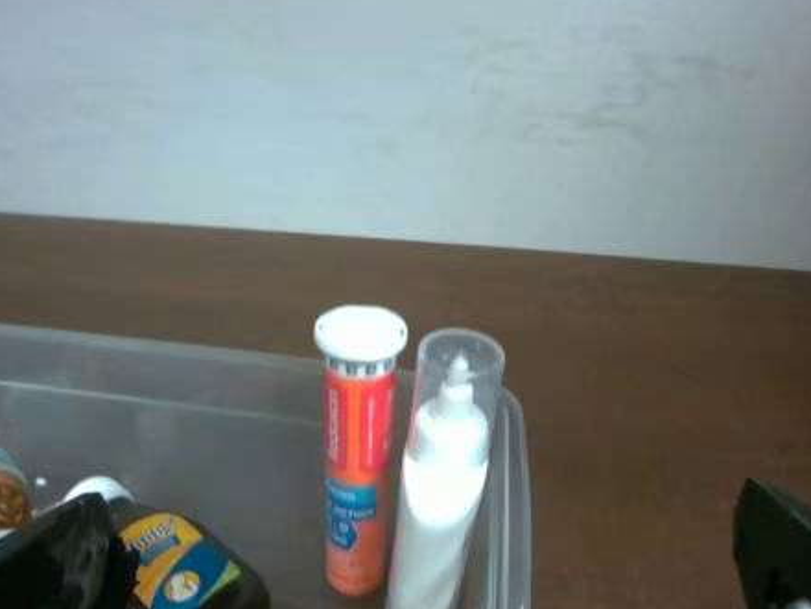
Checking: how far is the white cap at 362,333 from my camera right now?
9 inches.

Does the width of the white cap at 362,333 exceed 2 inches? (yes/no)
No.

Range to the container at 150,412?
12 inches.

